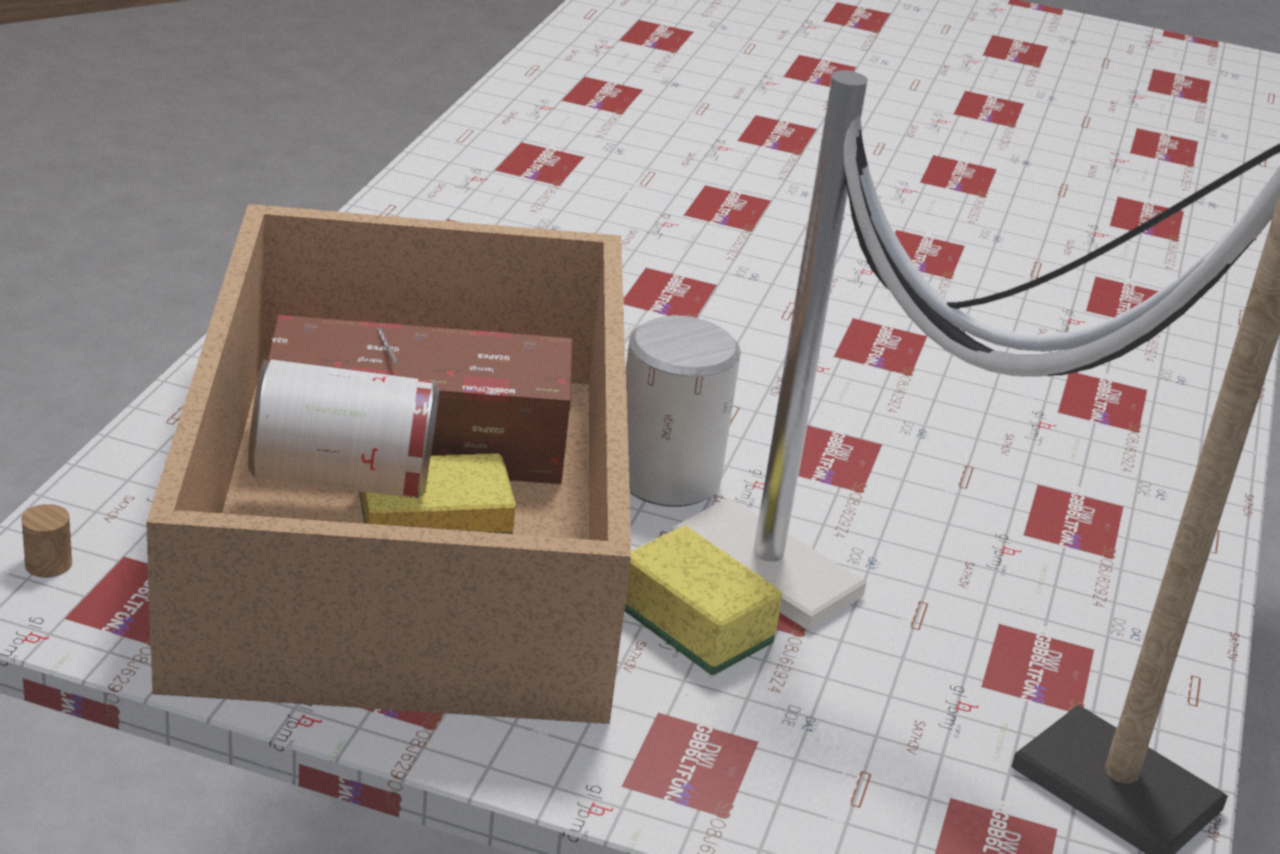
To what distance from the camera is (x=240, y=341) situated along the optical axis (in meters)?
1.30

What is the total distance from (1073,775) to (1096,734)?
0.04 meters

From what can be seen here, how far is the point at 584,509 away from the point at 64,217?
2.50 meters

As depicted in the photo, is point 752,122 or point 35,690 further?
point 752,122

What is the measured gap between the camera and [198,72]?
416.3 cm

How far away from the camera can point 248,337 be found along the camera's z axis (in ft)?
4.40

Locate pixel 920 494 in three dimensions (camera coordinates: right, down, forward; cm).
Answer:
(19.4, 4.7, 138.4)

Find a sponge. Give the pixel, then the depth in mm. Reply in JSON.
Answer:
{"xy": [701, 600], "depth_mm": 1189}

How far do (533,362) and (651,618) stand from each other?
208 mm

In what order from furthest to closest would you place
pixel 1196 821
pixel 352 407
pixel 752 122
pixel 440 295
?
pixel 752 122, pixel 440 295, pixel 352 407, pixel 1196 821

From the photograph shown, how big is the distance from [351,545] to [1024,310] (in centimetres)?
74.2

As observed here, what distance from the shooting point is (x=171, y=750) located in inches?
96.45

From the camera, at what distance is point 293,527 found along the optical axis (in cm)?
107.5

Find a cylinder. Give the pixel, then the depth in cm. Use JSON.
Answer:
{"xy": [47, 540], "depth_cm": 119.3}

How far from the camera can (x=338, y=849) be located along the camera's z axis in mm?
2339

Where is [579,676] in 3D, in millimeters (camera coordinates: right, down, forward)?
(-34, 141, 1129)

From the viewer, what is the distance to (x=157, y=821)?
234.7 centimetres

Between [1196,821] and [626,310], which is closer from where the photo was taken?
[1196,821]

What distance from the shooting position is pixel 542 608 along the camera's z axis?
1.10 metres
